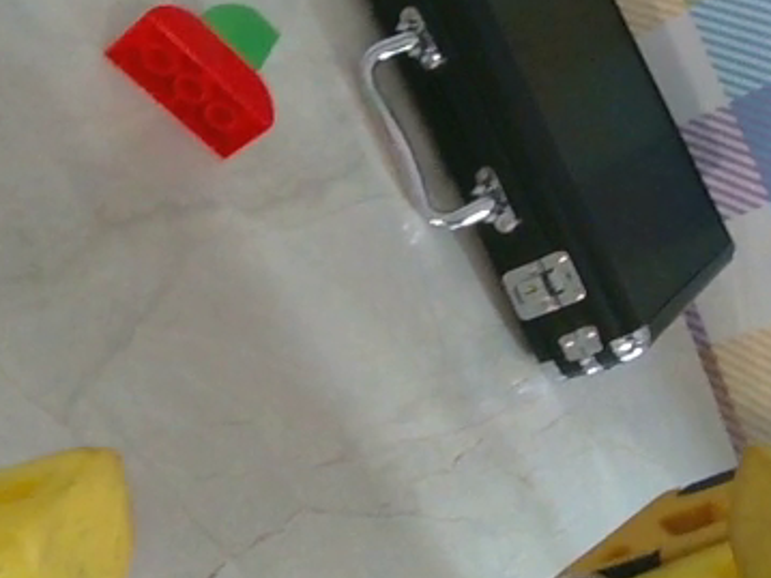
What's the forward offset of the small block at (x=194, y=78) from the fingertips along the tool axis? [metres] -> 0.24 metres
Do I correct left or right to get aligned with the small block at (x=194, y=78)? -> left
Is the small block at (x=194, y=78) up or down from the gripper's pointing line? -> down
